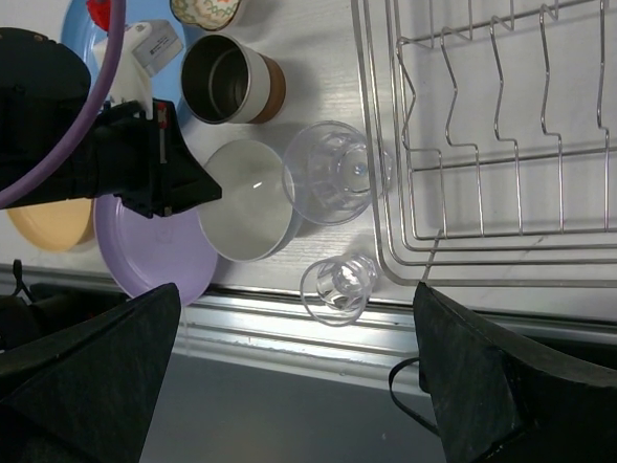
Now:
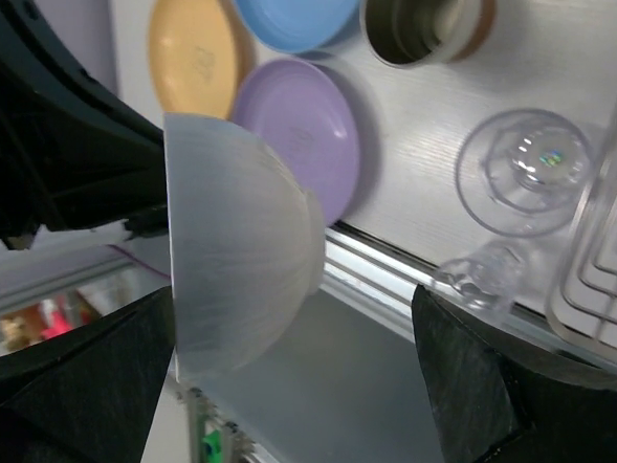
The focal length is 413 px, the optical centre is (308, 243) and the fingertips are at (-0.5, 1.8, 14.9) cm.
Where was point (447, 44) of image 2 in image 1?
[248, 98]
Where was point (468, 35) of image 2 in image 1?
[265, 94]
